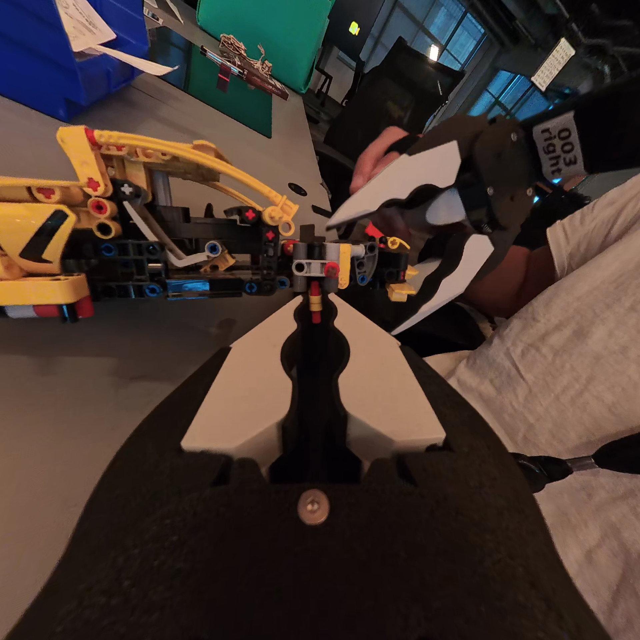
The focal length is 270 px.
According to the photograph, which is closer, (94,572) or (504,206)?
(94,572)

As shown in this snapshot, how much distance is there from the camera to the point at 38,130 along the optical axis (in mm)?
244

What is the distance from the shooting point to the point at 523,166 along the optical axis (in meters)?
0.191

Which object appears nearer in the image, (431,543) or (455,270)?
(431,543)

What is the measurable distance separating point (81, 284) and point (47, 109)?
29.3cm

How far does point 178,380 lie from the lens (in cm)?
16.9

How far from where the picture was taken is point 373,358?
90 mm

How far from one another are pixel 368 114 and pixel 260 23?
0.454 meters

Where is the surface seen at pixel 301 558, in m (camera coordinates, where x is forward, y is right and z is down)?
(0.043, -0.003, 0.039)

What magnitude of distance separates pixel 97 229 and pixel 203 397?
87 millimetres

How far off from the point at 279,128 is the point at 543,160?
603 mm

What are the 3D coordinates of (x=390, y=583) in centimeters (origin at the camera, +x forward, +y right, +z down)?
(4.1, 1.1, 4.0)

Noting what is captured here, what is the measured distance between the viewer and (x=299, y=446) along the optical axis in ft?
0.573

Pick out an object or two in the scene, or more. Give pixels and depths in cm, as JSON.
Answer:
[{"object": "grey table", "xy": [104, 363], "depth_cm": 15.5}, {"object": "blue plastic bin", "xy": [52, 62], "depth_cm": 23.2}, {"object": "green box", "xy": [280, 33], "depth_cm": 91.2}]

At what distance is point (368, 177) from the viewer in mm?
202

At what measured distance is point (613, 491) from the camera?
0.189 m

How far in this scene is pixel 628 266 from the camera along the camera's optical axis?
0.776 feet

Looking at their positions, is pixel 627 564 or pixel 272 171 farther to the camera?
pixel 272 171
